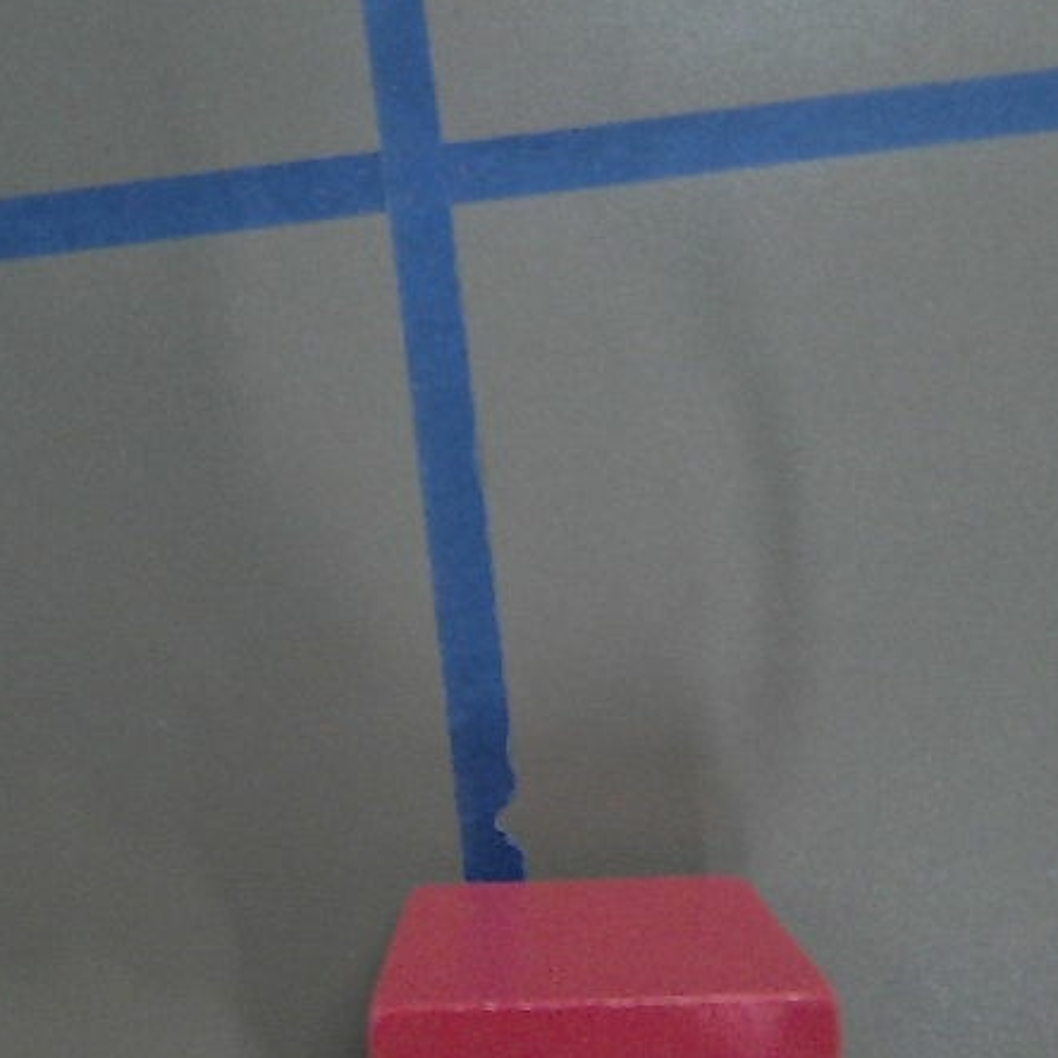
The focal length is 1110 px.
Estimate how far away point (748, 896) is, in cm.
15.0
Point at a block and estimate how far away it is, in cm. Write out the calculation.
Pixel: (593, 997)
Endpoints: (376, 997), (832, 997)
Apparent span = 832 − 376 = 456 px
True span ≈ 5.0 cm
Distance from the camera = focal length × true span ÷ apparent span = 1110 × 5.0 ÷ 456 = 12.2 cm
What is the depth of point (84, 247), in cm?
17.9
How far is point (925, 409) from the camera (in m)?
0.18
